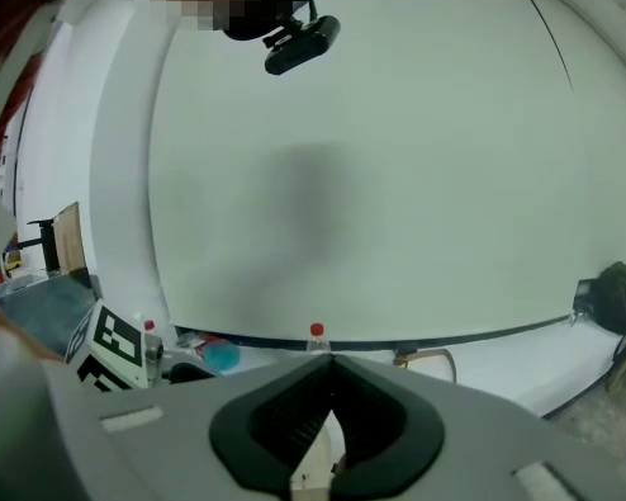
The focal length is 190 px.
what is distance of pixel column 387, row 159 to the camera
About 435 millimetres
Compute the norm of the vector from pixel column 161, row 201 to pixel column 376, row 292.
About 748 millimetres
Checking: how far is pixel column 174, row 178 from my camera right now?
About 533 millimetres
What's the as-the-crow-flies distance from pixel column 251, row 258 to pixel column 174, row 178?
About 370 millimetres
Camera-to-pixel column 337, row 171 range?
About 461 millimetres
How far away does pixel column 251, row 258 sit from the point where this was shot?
About 541 millimetres
